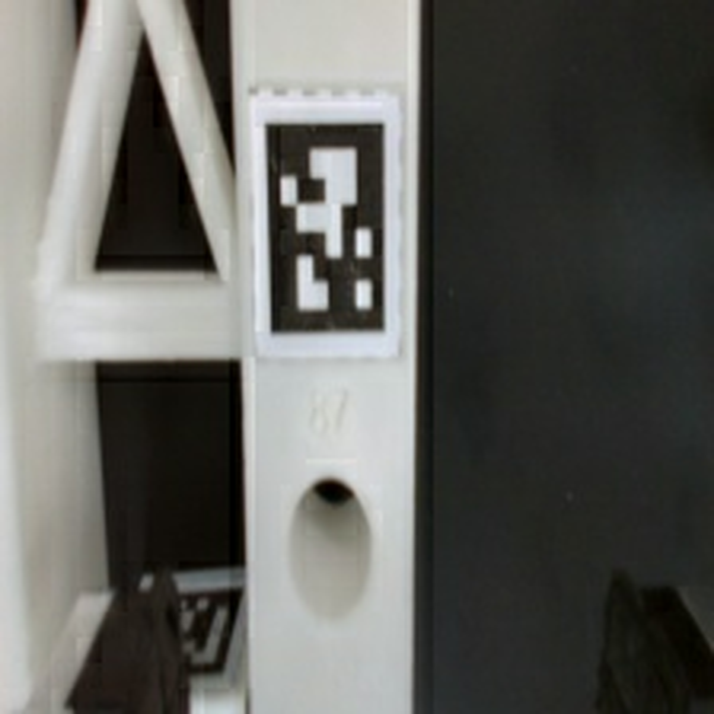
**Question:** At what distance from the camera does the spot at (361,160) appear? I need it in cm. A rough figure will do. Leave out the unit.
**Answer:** 8

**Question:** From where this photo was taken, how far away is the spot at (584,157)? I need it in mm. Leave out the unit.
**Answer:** 114

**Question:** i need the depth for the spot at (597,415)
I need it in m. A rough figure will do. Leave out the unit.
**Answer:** 0.12

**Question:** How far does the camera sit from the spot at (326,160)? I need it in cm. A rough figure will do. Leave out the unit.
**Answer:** 8

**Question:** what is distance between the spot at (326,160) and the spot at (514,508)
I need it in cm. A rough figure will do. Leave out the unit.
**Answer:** 7

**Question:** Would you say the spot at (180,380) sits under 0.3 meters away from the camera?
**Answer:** Yes.

